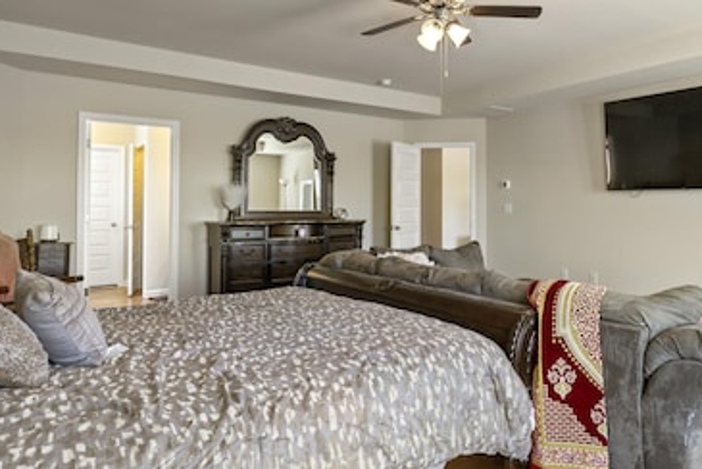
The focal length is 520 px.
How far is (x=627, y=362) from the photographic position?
5.37 ft

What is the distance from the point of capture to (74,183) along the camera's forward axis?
5461 millimetres

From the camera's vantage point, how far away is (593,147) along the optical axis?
5.45 meters

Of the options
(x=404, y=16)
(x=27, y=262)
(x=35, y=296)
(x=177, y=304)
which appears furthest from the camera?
(x=27, y=262)

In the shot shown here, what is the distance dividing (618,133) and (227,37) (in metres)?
3.90

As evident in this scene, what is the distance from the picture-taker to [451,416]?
5.41 ft

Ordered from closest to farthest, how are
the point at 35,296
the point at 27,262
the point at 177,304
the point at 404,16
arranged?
the point at 35,296
the point at 177,304
the point at 404,16
the point at 27,262

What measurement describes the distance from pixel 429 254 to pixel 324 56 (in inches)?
85.7

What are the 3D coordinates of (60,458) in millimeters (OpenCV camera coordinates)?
(-581, 461, 1195)

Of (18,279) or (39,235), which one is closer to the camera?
(18,279)

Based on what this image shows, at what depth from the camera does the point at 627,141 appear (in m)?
4.98

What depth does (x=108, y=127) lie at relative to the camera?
299 inches

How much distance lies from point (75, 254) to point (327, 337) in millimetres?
4291

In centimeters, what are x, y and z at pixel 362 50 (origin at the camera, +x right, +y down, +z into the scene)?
(14, -170, 481)

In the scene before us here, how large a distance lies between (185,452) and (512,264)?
576cm

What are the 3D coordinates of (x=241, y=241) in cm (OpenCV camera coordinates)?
(-110, 7, 578)

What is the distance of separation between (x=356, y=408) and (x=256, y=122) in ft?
16.8

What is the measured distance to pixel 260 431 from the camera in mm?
1366

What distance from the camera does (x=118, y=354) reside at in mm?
1812

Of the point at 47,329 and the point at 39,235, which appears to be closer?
the point at 47,329

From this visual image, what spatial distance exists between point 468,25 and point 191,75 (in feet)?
8.79

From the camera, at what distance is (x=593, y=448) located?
5.64 feet

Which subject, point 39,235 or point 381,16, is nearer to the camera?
point 381,16
